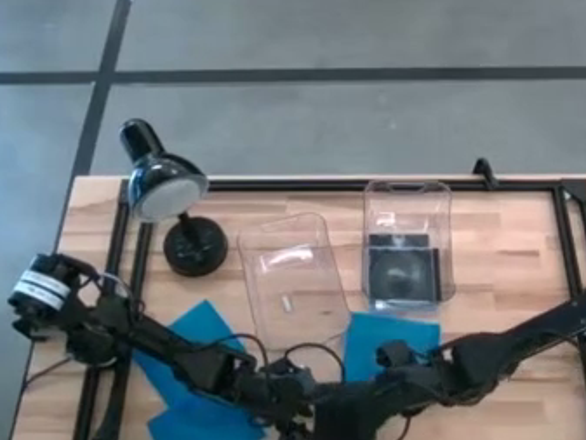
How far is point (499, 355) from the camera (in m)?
0.719
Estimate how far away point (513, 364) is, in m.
0.731
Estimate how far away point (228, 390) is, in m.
0.821
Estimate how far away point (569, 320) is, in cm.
67.7
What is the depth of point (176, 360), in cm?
75.0
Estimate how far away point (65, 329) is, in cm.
66.9
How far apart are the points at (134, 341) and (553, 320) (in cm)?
52.4
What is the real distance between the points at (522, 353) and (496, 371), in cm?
4.0
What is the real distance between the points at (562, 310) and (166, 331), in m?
0.508
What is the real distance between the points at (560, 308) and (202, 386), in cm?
50.0
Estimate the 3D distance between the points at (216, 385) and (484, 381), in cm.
37.8
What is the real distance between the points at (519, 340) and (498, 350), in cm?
3.0
